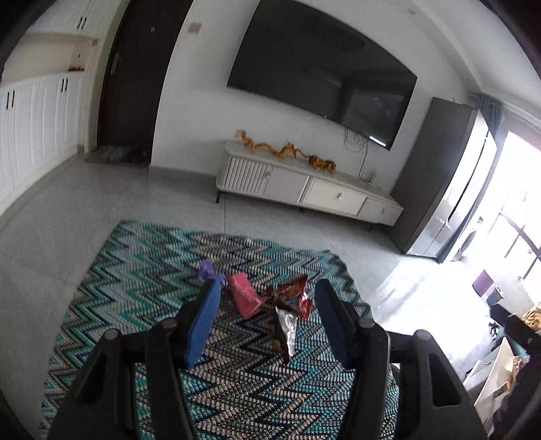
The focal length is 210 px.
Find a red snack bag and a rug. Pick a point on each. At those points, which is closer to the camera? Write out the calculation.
Red snack bag: pixel (249, 301), depth ~ 32.4 cm
Rug: pixel (241, 388), depth ~ 22.3 cm
Comparison: 22.3 < 32.4
Closer: rug
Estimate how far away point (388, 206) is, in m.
1.783
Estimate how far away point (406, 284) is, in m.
1.419
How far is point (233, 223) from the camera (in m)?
1.341
